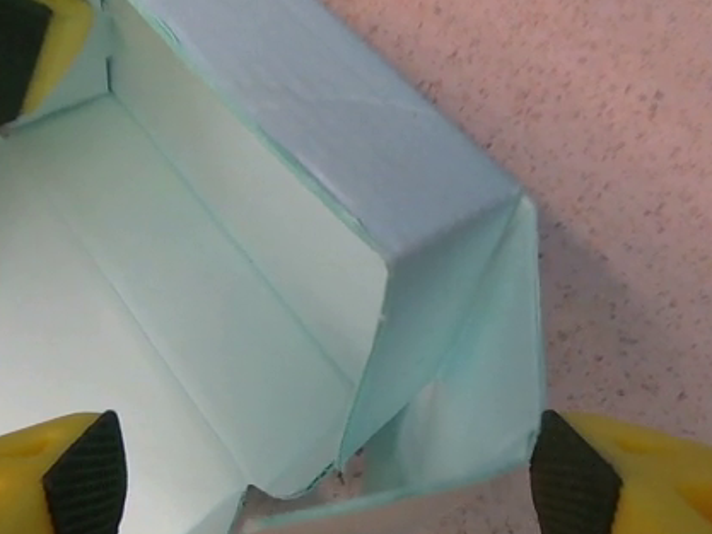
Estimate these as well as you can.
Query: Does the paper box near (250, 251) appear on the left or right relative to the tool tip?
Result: Should be left.
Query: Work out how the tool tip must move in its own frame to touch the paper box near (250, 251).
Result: The gripper should go 2.5 centimetres to the left, 4.5 centimetres down and 12.8 centimetres forward.
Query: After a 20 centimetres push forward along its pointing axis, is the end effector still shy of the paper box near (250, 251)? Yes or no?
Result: no
